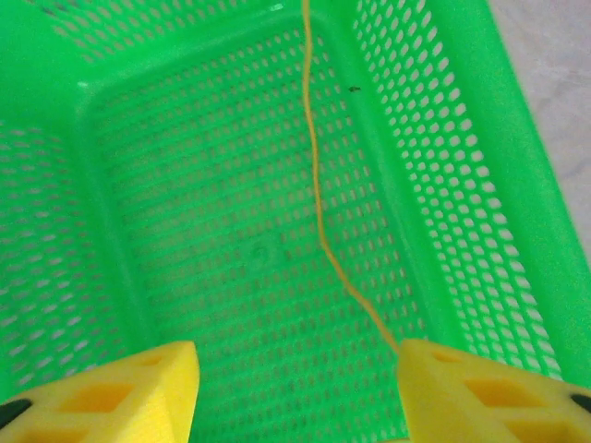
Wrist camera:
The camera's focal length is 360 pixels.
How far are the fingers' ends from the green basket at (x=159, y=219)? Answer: 18 centimetres.
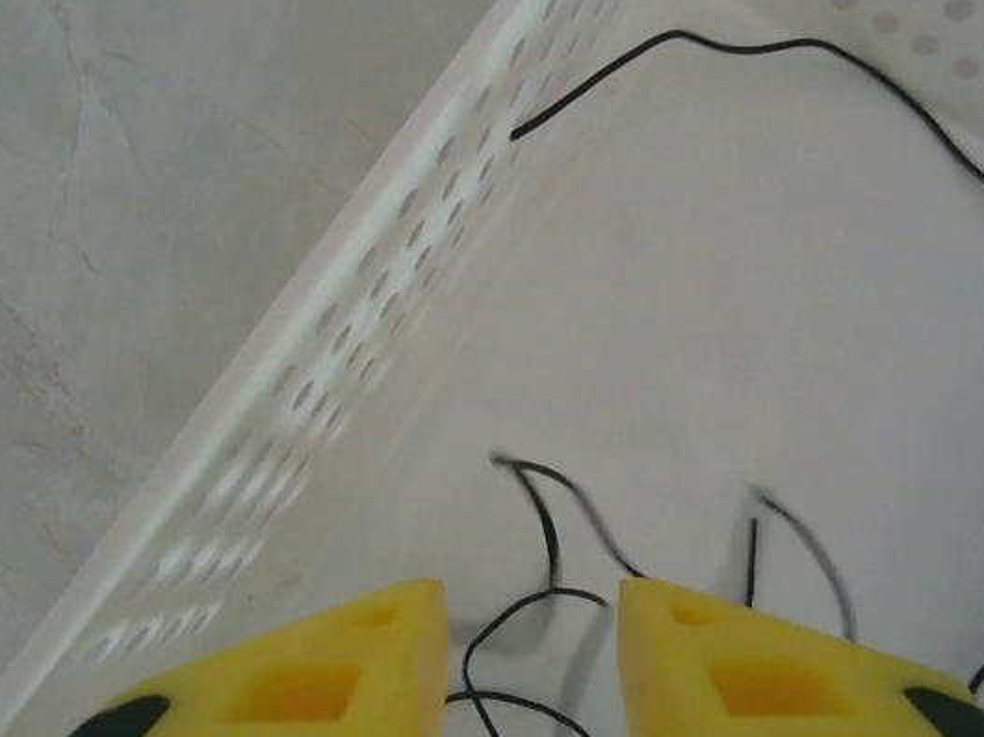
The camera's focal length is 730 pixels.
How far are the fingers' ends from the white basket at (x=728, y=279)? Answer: 16 centimetres.
